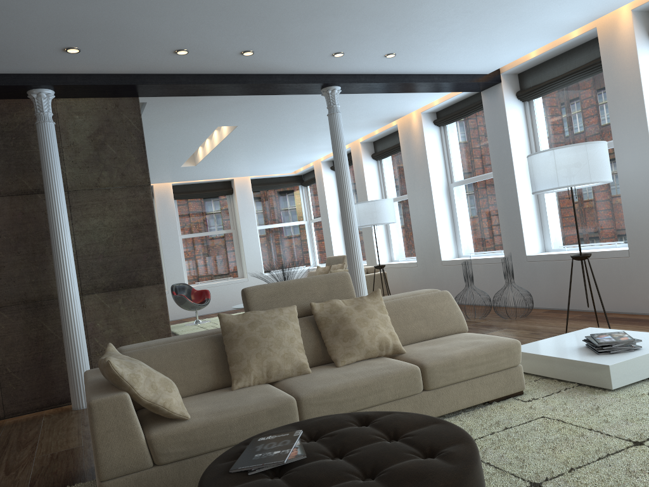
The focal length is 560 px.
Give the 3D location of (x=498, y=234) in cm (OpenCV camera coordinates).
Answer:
(248, -13, 800)

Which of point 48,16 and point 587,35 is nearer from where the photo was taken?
point 48,16

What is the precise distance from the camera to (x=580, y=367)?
142 inches

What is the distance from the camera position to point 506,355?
354cm

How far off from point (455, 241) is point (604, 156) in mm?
3980

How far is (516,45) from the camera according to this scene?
6.04 meters

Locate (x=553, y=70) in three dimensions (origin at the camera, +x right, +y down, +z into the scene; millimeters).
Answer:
(2736, -2062, 6711)

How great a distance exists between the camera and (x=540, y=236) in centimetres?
723

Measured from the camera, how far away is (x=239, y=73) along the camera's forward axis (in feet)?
18.7

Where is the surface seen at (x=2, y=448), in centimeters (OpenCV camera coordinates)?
(-235, 150, 411)

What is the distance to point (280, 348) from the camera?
3.36 m

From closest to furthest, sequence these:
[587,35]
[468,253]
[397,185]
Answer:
[587,35], [468,253], [397,185]

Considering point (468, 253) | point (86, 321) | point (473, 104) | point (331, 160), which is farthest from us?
point (331, 160)

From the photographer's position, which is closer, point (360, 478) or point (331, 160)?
point (360, 478)

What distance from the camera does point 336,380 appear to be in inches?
124

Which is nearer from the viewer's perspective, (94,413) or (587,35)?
(94,413)

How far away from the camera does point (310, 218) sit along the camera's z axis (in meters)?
14.1

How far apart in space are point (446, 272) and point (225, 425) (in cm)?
635

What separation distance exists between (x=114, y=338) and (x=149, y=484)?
309 centimetres

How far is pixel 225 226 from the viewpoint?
1328cm

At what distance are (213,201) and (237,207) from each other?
23.6 inches

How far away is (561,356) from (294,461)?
239 cm

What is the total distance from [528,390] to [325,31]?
334cm
